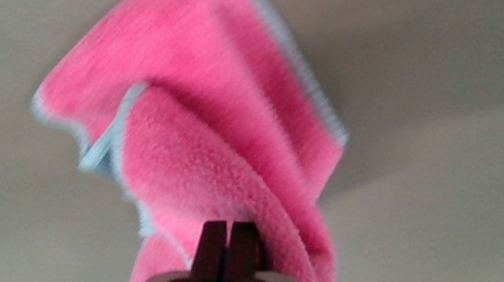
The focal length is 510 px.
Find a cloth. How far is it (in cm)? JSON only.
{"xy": [190, 99], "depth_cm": 17.9}
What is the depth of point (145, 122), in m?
0.172
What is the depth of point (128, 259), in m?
0.253
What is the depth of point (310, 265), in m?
0.140
